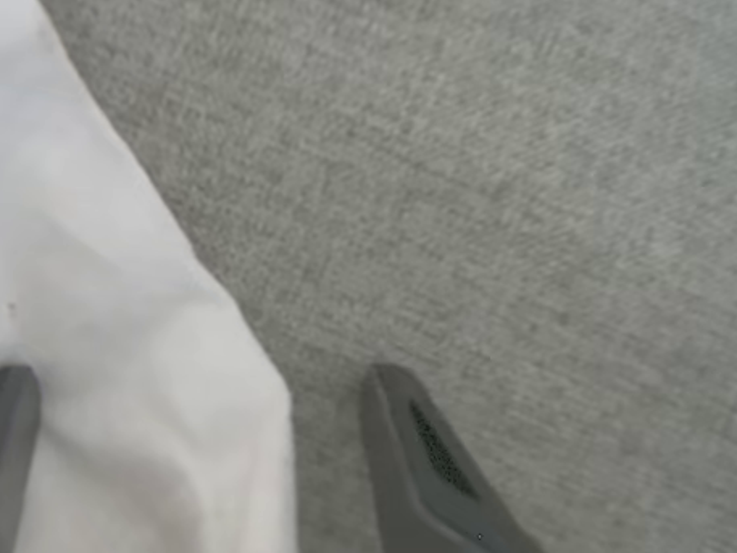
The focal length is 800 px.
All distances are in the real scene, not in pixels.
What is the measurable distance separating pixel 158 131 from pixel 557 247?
2.18 inches

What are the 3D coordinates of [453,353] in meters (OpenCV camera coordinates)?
(0.011, 0.010, 0.111)

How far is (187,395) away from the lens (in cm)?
9.1

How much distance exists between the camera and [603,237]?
11.8 centimetres

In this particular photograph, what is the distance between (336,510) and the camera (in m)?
0.106

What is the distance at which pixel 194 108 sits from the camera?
0.329 ft

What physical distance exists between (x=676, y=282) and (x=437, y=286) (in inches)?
1.34

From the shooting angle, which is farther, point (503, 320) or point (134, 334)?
point (503, 320)

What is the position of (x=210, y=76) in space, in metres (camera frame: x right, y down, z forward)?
(-0.020, -0.026, 0.101)

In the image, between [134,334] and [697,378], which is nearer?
[134,334]

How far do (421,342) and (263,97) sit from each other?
38 mm

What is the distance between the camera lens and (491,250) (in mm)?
112

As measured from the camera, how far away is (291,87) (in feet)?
0.342

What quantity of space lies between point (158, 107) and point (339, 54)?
0.082ft

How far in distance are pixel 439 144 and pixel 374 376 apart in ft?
0.106

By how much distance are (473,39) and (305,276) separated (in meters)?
0.040

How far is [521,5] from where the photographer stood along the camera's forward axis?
0.376ft

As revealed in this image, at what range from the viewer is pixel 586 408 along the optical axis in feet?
0.382

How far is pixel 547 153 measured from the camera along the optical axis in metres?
0.115

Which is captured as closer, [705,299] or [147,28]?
[147,28]

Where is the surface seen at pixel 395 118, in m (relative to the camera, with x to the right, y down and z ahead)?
(0.003, -0.021, 0.109)
